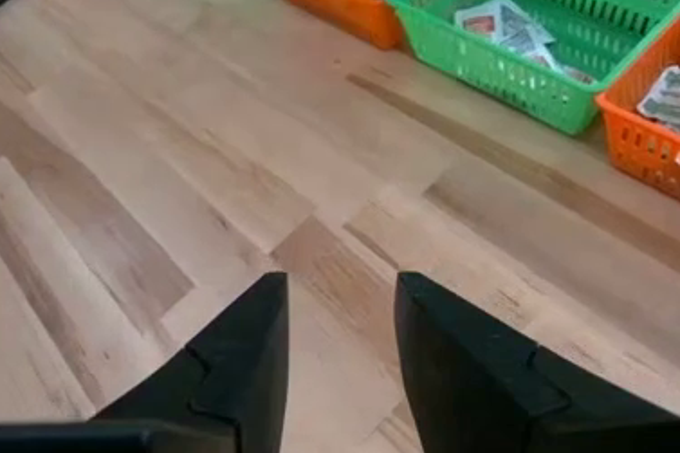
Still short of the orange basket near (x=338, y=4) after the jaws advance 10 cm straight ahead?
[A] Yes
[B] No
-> [A]
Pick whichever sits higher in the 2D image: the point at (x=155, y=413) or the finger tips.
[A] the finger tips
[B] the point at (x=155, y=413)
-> [A]
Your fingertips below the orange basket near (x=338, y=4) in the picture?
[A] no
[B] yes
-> [B]
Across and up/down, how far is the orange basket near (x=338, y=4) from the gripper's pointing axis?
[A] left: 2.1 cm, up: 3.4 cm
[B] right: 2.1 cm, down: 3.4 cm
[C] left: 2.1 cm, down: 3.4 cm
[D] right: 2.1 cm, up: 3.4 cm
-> [D]
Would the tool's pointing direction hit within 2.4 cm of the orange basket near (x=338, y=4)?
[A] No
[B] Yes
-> [A]
